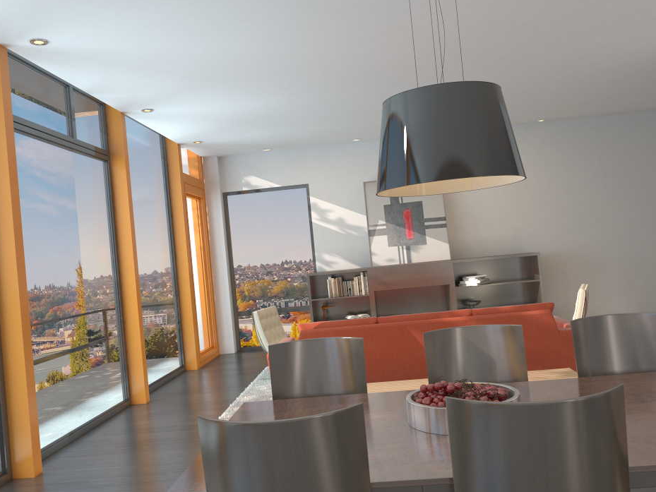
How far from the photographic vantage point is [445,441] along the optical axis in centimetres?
215

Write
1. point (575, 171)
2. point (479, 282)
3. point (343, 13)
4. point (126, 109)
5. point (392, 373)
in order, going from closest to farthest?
point (343, 13) → point (392, 373) → point (126, 109) → point (479, 282) → point (575, 171)

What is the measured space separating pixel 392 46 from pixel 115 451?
4.07 meters

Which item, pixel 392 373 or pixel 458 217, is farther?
pixel 458 217

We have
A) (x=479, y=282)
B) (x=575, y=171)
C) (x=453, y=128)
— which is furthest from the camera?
(x=575, y=171)

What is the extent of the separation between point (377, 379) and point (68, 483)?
7.90 ft

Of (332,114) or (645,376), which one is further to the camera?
(332,114)

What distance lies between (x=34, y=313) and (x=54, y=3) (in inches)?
95.1

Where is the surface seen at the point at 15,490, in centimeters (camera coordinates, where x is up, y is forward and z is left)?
(-166, 421, 212)

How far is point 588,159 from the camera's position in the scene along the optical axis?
9.68 meters

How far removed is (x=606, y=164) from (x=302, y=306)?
5.19m

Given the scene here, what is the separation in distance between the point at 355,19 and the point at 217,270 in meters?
5.95

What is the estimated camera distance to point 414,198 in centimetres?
966

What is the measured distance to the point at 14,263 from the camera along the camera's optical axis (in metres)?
4.48

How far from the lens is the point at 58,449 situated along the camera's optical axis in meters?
5.13

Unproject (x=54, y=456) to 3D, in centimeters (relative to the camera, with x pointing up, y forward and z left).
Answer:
(-167, 495, 218)

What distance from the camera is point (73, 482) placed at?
4.27 metres

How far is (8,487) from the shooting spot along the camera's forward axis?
4.29 meters

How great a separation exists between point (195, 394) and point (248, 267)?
3.49 m

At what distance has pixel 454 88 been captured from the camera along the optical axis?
219cm

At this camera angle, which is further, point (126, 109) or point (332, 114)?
point (332, 114)

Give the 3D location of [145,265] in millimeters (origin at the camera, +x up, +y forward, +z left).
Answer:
(-240, 7571, 2213)

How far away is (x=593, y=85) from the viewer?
7.59 meters
